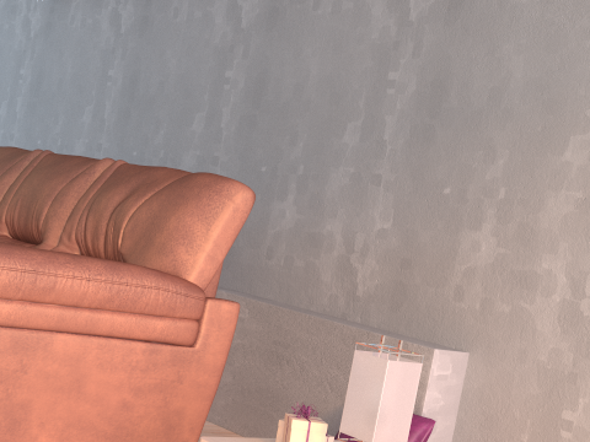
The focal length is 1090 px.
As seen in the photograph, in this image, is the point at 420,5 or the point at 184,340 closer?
the point at 184,340

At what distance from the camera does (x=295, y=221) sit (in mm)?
4461

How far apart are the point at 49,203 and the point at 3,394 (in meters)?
1.14

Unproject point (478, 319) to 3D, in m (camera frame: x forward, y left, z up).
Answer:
(3.67, -0.62, -0.33)

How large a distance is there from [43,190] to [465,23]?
1627mm

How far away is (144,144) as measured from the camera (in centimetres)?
542

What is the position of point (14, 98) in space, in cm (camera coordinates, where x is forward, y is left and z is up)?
(660, 170, 74)

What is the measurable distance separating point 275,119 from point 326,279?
790 mm

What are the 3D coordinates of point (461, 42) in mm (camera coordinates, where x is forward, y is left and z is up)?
(3926, -590, 632)

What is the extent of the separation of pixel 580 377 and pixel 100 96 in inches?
131

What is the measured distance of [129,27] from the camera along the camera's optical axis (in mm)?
5686

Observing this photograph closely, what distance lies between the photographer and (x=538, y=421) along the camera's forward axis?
342 cm

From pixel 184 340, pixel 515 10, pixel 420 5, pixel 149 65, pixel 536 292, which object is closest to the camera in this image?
pixel 184 340

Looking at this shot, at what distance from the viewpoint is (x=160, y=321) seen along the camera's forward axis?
10.3ft

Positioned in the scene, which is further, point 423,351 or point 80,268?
point 423,351

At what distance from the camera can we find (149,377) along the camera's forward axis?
3170 millimetres

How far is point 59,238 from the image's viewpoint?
3.80 m

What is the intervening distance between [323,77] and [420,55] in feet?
1.73

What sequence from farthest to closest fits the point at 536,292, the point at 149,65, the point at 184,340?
1. the point at 149,65
2. the point at 536,292
3. the point at 184,340

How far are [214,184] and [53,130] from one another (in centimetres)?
304

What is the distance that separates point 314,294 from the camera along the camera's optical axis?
14.1ft

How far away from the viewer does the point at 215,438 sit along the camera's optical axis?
9.52ft

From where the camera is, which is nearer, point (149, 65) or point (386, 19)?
point (386, 19)
